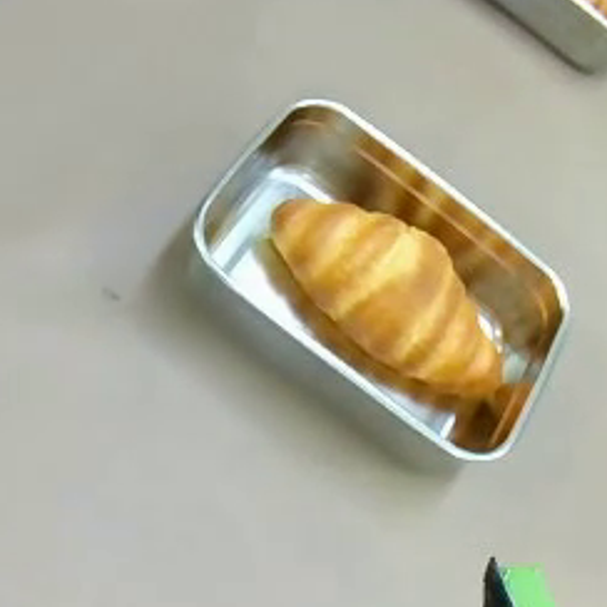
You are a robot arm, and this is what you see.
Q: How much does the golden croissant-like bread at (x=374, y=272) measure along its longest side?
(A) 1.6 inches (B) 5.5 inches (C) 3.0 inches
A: (B)
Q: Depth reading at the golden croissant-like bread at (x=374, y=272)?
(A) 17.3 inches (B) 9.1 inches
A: (A)
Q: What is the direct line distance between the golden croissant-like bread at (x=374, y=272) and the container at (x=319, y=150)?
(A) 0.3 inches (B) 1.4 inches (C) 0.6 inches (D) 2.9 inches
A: (D)
